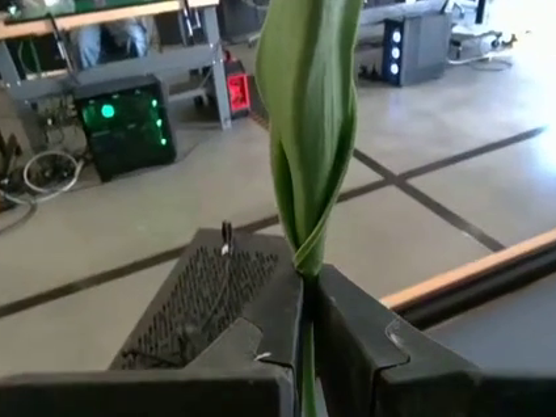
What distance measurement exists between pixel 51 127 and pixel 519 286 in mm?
2828

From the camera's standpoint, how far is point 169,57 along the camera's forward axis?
2.659m

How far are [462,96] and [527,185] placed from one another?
1.279 meters

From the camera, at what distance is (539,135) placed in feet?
8.372

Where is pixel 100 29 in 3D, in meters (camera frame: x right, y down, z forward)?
(-1.137, -1.144, 2.675)

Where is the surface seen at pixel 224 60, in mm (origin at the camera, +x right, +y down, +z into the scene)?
(-376, -1037, 2978)

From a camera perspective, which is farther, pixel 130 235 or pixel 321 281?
pixel 130 235

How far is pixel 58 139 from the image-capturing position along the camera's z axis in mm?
2672

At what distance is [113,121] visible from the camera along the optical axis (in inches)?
95.56

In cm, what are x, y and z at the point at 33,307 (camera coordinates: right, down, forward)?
(-99.1, 40.0, 168.1)

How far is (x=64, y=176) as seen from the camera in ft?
8.473

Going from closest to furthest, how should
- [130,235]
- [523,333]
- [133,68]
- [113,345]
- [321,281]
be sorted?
[321,281]
[523,333]
[113,345]
[130,235]
[133,68]

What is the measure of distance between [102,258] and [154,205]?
0.449 m

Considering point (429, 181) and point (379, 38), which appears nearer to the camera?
point (429, 181)

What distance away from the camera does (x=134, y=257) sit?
1900 millimetres

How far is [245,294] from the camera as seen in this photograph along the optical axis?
0.784 meters

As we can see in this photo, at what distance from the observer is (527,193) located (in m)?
2.063

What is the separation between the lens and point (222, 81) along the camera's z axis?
2.907 metres

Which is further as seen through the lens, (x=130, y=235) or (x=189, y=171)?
(x=189, y=171)

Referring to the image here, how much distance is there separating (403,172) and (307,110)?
2348 millimetres

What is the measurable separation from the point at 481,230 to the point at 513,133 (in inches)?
42.68

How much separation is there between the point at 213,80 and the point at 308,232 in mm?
2999

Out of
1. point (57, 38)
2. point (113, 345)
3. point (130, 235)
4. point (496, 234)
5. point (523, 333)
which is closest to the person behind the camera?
point (523, 333)
